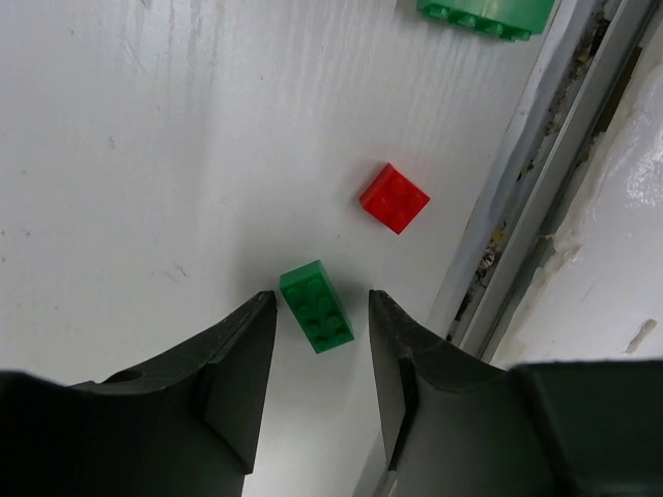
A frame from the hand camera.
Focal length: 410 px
Question: Is the camera closer to the spot at pixel 325,441 than to the spot at pixel 144,294? Return JSON.
Answer: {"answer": false}

Question: Is the camera closer to the spot at pixel 35,314 than to the spot at pixel 438,28? Return JSON.
Answer: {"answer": false}

Question: Is the camera closer to the spot at pixel 31,37 than to the spot at pixel 7,268? Return JSON.
Answer: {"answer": true}

Question: What's the range from the camera to the spot at pixel 514,78 in centimeters? Roughly is fine. Return JSON.
Answer: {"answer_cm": 13}

Question: How far off is the spot at pixel 325,441 from the spot at pixel 31,37 in centimeters? Roughly is fine. Return JSON.
Answer: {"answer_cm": 18}

